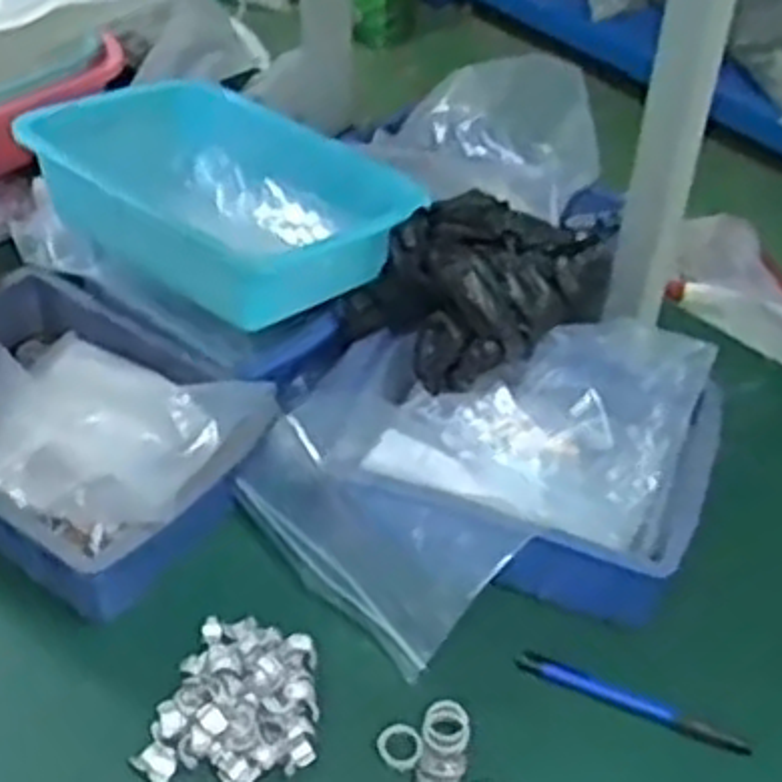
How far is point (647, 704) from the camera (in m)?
0.746
